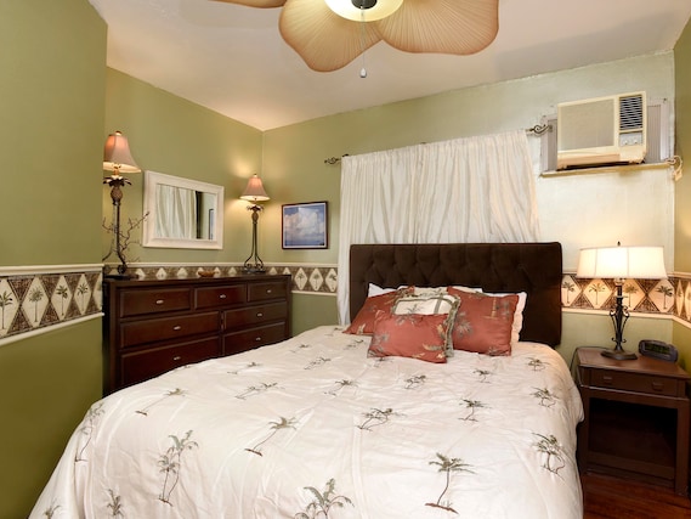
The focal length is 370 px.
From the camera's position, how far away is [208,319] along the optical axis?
2.86m

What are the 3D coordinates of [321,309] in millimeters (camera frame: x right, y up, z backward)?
(-229, -483, -3588)

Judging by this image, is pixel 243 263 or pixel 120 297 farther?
pixel 243 263

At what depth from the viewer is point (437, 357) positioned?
74.6 inches

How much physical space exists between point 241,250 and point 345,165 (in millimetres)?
1395

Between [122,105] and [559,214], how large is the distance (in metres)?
3.25

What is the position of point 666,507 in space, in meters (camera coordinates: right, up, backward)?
(1.59, -1.23, -1.75)

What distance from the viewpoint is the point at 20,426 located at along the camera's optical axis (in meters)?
1.71

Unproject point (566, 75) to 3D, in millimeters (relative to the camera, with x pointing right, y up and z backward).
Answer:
(1562, 1293, -2523)

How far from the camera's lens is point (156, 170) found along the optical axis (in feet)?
9.94

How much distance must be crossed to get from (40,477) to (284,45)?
8.80ft

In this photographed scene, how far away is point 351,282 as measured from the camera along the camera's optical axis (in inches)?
125

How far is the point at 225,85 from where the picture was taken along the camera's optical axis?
296 centimetres

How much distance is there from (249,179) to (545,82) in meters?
2.73

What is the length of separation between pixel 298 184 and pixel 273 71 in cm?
120

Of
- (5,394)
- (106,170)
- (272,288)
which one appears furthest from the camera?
(272,288)

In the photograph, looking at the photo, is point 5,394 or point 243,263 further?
point 243,263

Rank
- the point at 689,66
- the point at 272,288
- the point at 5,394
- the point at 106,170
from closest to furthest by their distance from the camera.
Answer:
the point at 5,394
the point at 689,66
the point at 106,170
the point at 272,288

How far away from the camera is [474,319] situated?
7.06 ft

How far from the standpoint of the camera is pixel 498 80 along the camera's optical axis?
2720mm

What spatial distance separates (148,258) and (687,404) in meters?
3.60

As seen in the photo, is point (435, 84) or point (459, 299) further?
point (435, 84)

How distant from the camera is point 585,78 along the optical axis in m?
2.47
